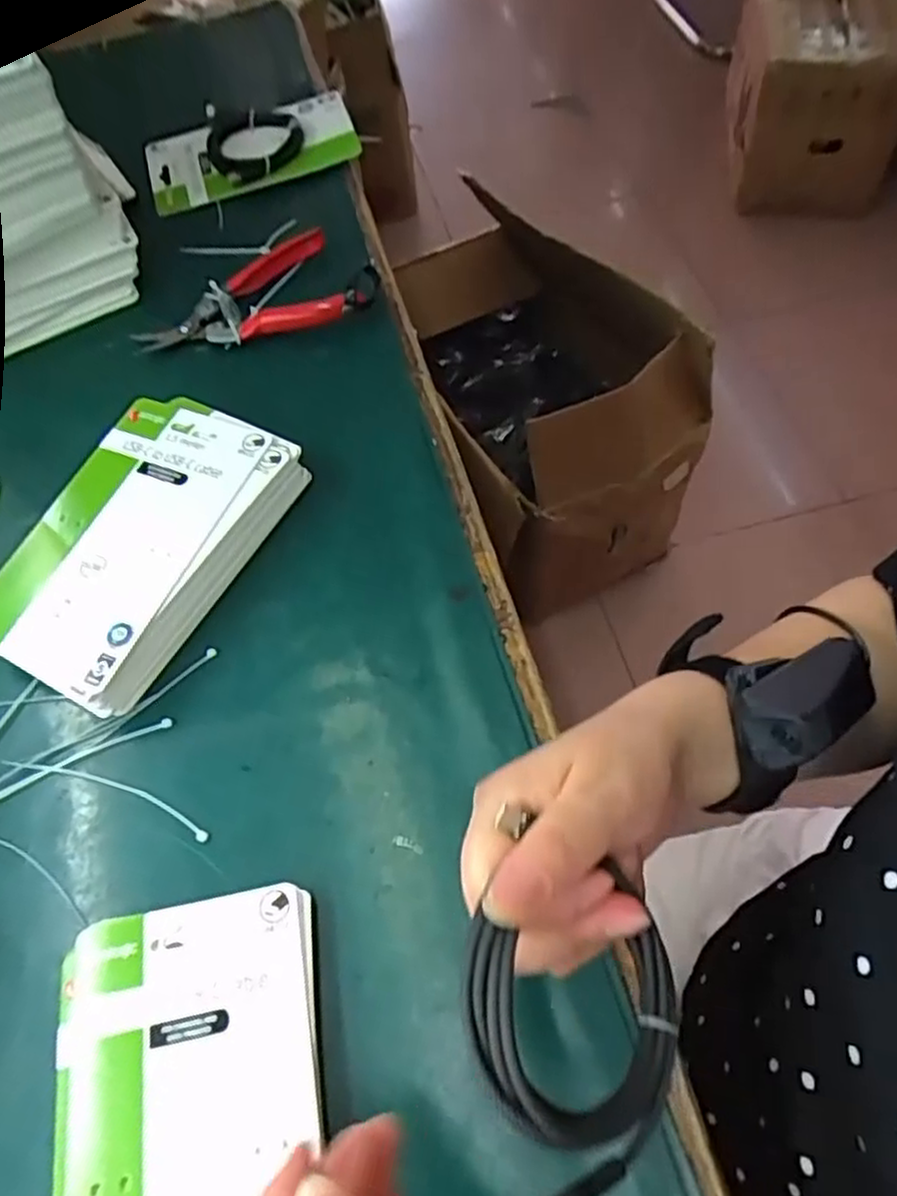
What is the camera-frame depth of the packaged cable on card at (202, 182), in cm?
61.5
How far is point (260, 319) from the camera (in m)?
0.524
